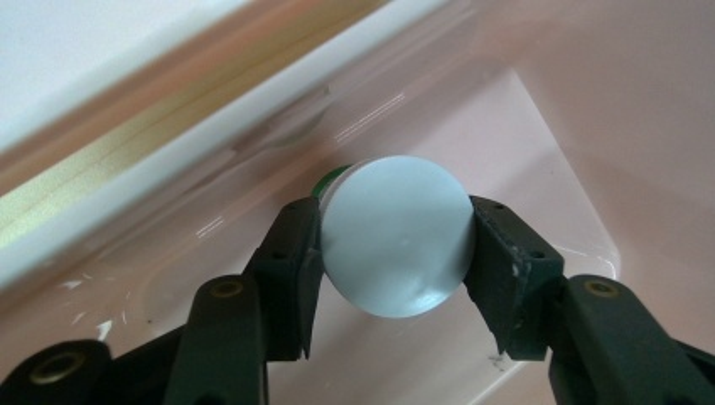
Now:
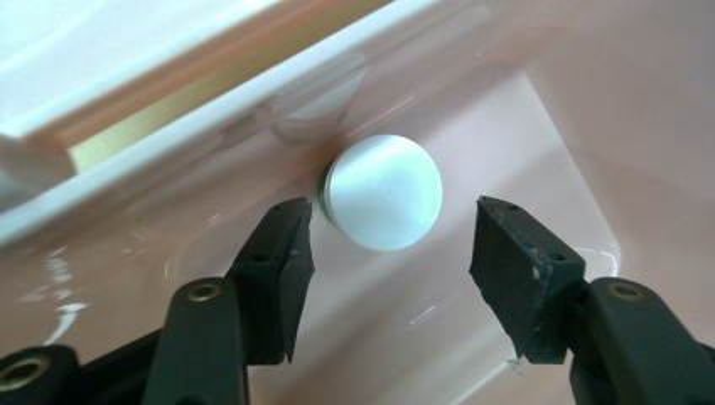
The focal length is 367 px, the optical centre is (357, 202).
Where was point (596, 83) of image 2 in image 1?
[592, 83]
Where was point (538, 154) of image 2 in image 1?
[531, 157]
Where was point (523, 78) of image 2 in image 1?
[513, 76]
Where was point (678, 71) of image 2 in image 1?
[684, 74]
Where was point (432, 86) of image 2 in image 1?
[414, 89]
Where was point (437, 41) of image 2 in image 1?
[419, 38]
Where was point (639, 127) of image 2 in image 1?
[640, 132]
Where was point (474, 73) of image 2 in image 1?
[461, 72]
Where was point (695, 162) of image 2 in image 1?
[701, 173]
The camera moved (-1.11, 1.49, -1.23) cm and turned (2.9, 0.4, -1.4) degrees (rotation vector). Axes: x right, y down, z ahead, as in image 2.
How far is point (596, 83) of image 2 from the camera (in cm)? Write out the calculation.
In image 1: (592, 83)
Lens distortion: small
With the camera's turn undone = (592, 83) rotated by (-2.9, -0.4, 1.4) degrees = (588, 109)
Disparity in y = 109 − 83 = 26 px
Pixels from centre = 109 − 202 = -93 px
Depth = (focal length × move down − pixels from centre × move ahead) / disparity = (367 × 1.49 − (-93) × (-1.23)) / 26 = (546.83 − 114.39) / 26 = 432.44 / 26 = 16.6 cm
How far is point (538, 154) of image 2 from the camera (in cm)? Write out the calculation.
In image 1: (531, 157)
Lens distortion: small
With the camera's turn undone = (531, 157) rotated by (-2.9, -0.4, 1.4) degrees = (528, 180)
Disparity in y = 180 − 154 = 26 px
Pixels from centre = 180 − 202 = -22 px
Depth = (focal length × move down − pixels from centre × move ahead) / disparity = (367 × 1.49 − (-22) × (-1.23)) / 26 = (546.83 − 27.06) / 26 = 519.77 / 26 = 20.0 cm
